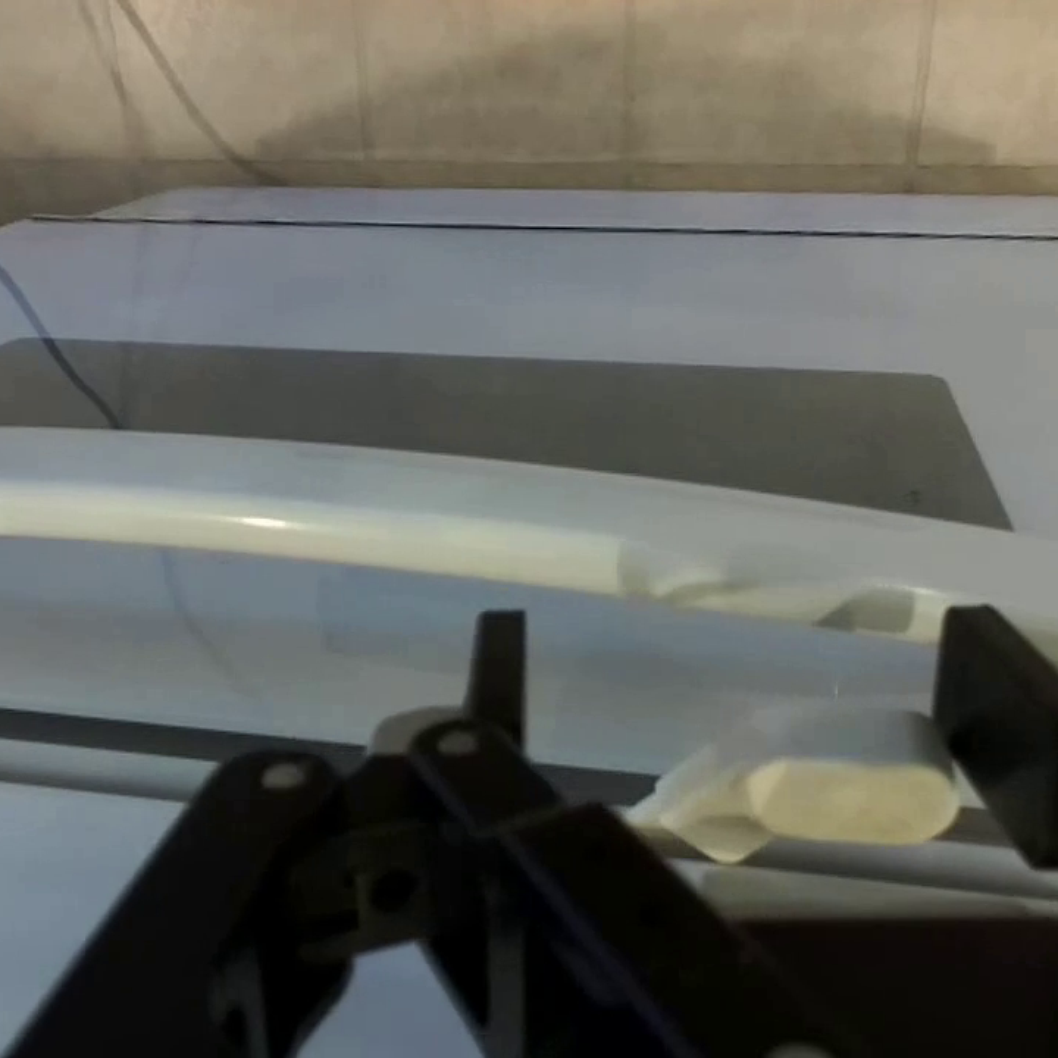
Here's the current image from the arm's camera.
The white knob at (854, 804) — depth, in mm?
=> Looks like 161 mm.
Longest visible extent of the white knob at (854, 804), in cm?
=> 4.8 cm, roughly.
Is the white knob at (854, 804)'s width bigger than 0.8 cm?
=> yes
